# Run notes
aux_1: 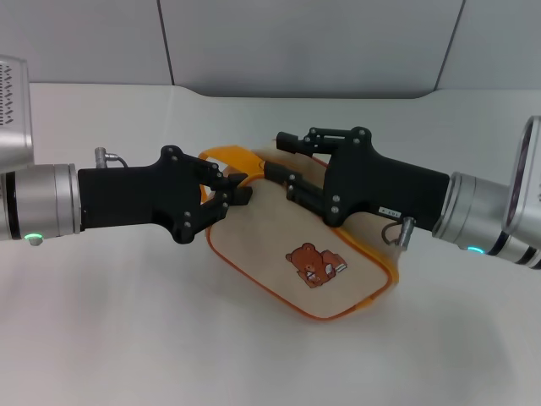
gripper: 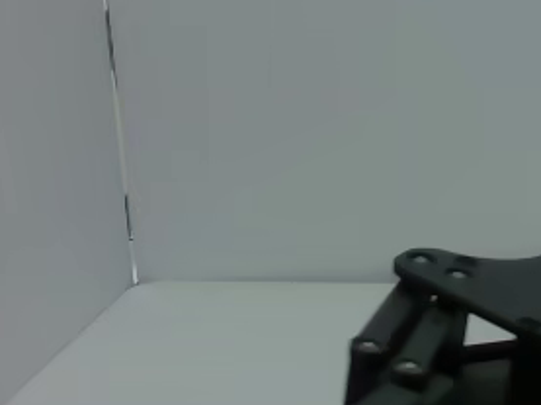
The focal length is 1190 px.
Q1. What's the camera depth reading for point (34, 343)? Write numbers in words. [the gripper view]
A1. seventy-seven centimetres

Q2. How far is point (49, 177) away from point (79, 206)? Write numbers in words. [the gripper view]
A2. five centimetres

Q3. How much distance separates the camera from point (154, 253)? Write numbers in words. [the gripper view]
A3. ninety-four centimetres

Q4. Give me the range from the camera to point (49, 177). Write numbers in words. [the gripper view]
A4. eighty centimetres

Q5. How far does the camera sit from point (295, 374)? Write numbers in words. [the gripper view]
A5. seventy-four centimetres

